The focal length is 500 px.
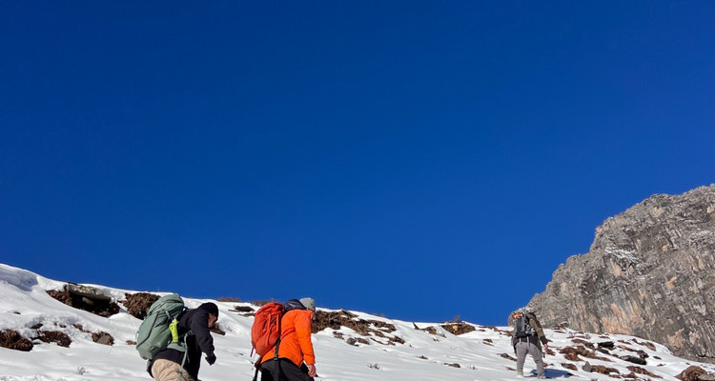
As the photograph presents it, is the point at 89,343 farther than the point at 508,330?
No

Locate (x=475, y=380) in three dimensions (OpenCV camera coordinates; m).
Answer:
(3.24, 5.24, 13.64)

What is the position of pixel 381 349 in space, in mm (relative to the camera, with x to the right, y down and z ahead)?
(947, 6185, 19297)

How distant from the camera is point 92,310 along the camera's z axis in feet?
47.7

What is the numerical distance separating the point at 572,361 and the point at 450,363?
8.35m

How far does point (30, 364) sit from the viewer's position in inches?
355

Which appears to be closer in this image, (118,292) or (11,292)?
(11,292)

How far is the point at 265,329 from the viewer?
19.8 ft

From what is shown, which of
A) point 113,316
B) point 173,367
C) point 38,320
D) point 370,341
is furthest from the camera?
point 370,341

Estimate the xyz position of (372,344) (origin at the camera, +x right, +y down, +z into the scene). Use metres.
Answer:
(0.60, 6.27, 20.17)

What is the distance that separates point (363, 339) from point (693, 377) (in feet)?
44.2

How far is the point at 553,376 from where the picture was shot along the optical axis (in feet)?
53.1

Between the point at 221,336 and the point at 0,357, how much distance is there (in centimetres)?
734

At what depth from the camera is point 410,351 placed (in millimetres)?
19828

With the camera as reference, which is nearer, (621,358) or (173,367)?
(173,367)

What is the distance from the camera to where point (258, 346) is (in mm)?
5977

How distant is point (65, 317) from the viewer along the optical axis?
12289 mm

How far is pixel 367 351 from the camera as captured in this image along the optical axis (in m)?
17.7

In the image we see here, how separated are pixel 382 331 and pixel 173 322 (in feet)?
62.6

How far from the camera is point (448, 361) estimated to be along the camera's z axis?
722 inches

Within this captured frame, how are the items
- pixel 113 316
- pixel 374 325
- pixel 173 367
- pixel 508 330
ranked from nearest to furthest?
1. pixel 173 367
2. pixel 113 316
3. pixel 374 325
4. pixel 508 330

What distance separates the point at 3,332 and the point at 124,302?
5.57 meters

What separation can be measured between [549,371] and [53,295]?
638 inches
